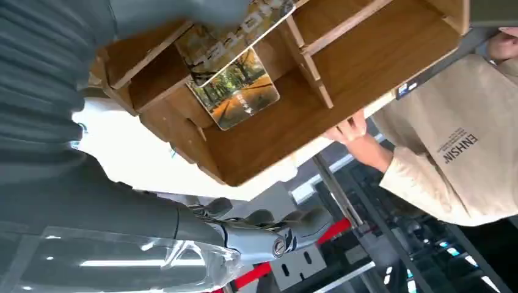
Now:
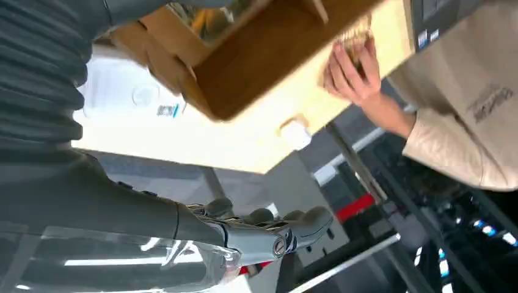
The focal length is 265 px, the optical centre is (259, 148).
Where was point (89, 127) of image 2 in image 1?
hidden
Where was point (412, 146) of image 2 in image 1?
[388, 181]
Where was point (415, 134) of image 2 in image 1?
[391, 170]
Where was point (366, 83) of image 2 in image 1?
[352, 129]
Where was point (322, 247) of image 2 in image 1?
[299, 272]
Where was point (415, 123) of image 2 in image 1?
[392, 160]
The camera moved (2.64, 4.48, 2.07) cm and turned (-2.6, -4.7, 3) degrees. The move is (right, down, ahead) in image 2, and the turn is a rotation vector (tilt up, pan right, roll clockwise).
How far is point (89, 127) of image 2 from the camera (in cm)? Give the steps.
Match in image 1: hidden, so can't triangulate
Depth ~ 32.1 cm
